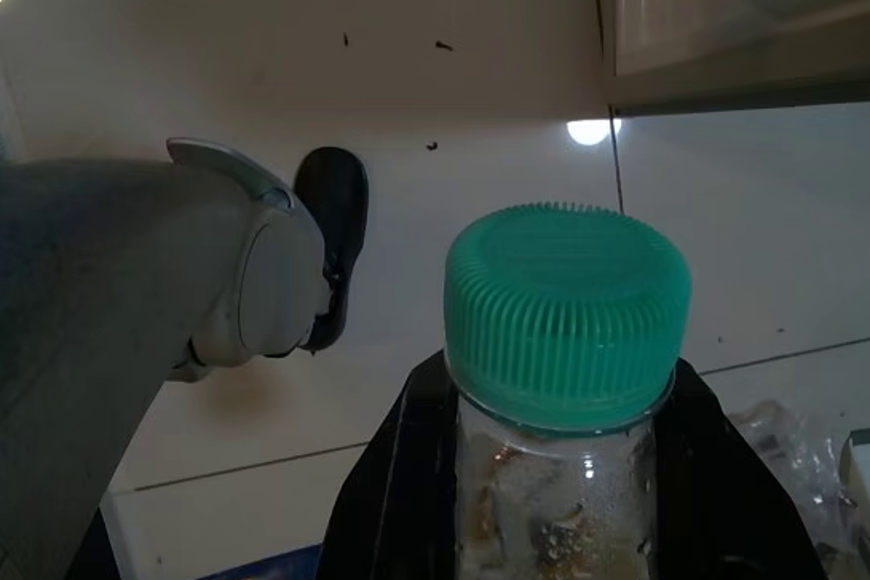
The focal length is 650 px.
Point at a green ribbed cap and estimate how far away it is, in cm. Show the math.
Location: (569, 299)
Edge pixels: (445, 303), (682, 332)
Span in pixels = √((682 - 445)² + (332 - 303)²) = 239 px
Actual span ≈ 2.7 cm
Distance from the camera = focal length × actual span / span in pixels = 650 × 2.7 / 239 = 7.3 cm
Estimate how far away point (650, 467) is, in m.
0.08
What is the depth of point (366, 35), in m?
0.63
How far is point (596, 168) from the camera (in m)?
0.69
